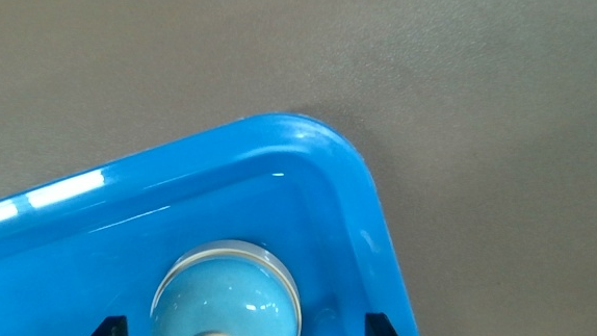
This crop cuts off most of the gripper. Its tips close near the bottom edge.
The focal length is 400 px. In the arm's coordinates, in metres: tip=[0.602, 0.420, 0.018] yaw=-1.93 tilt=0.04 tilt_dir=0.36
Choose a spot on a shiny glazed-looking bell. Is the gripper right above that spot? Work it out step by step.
Shiny glazed-looking bell: at (225, 320)
Spot straight below the gripper: (246, 321)
Gap right in the image ≈ -0.007 m
Gap up in the image ≈ 0.009 m
Image right, in the arm's axes = (cos(yaw), sin(yaw)) = (cos(-1.93), sin(-1.93)) = (-0.352, -0.936)
Image up, in the arm's axes = (-sin(yaw), cos(yaw)) = (0.936, -0.352)
Move = gap right × image right + gap up × image up = -0.007 × (-0.352, -0.936) + 0.009 × (0.936, -0.352) = (0.011, 0.003) m
New position = tip + move = (0.602, 0.420) + (0.011, 0.003) = (0.613, 0.423) m
Length of the move = √(0.011² + 0.003²) = 0.011 m
Lined up (within 0.02 m)? 0.011 < 0.02, so yes
